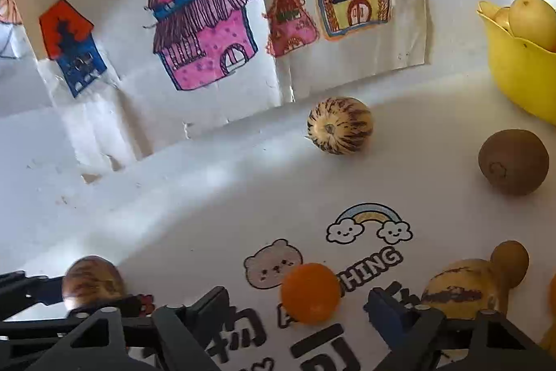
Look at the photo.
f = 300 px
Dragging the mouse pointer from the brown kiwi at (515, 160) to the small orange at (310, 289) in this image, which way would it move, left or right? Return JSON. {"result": "left"}
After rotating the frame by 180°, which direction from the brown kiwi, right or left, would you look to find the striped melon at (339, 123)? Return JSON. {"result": "right"}
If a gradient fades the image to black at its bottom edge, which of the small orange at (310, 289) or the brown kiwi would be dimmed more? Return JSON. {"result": "the small orange"}
